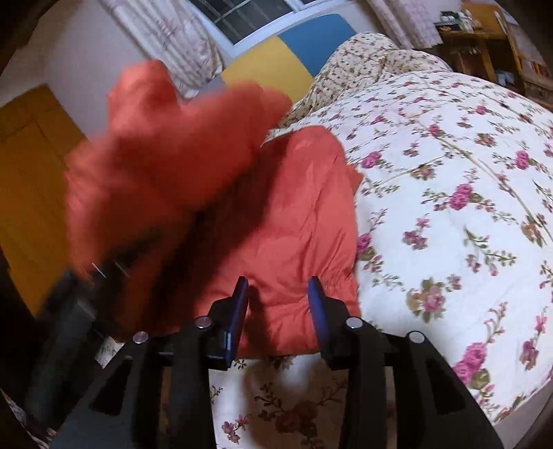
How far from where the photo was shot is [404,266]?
4.47 inches

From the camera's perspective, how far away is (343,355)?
63 millimetres

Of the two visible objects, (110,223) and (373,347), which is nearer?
(373,347)

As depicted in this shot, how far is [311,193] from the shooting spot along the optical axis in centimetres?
15.2

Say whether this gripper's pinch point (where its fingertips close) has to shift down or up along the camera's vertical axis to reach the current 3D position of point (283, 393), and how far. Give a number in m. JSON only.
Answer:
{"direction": "down", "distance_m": 0.061}

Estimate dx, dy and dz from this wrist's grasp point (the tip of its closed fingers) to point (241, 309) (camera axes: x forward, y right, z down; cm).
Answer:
(-3.6, -1.7, -0.1)

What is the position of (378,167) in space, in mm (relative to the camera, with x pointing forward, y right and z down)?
(191, 103, -65)

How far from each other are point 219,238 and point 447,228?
0.167 m

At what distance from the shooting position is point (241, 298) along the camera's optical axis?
0.328ft

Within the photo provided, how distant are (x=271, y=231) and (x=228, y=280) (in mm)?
46

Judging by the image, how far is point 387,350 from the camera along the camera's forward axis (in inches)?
2.55

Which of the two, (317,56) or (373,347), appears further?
(317,56)

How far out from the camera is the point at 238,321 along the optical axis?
8.6 centimetres

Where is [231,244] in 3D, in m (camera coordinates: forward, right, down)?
(0.158, -0.034, 0.009)

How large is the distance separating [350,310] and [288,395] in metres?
0.064

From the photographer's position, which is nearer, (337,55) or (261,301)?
(261,301)

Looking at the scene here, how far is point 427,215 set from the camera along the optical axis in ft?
0.406

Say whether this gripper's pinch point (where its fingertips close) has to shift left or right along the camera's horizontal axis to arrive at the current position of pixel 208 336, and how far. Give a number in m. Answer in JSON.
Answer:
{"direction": "left", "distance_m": 0.027}

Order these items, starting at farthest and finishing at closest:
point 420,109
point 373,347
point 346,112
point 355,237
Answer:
1. point 346,112
2. point 420,109
3. point 355,237
4. point 373,347

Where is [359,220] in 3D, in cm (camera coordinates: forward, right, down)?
(16.2, 6.6, -0.9)

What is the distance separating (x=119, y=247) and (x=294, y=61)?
3.736 feet

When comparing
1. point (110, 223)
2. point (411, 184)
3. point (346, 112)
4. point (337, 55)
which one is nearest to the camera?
point (110, 223)

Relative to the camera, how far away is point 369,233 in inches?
5.79

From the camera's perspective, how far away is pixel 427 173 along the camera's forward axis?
0.146 meters

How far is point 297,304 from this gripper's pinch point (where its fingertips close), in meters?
0.015

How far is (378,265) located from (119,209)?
16.0 cm

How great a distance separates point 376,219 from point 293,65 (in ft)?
3.504
